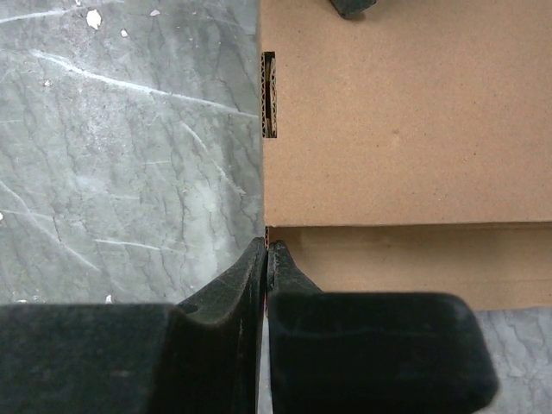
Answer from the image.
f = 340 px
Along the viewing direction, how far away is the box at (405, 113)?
120 mm.

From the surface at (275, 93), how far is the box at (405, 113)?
46 mm.

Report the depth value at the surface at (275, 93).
117 mm.

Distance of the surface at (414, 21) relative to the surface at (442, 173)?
55 mm.

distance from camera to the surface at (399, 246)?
171 mm.

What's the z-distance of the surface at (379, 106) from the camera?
119 mm.

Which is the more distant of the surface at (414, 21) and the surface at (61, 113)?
The surface at (61, 113).

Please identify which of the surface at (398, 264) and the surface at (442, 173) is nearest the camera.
The surface at (442, 173).

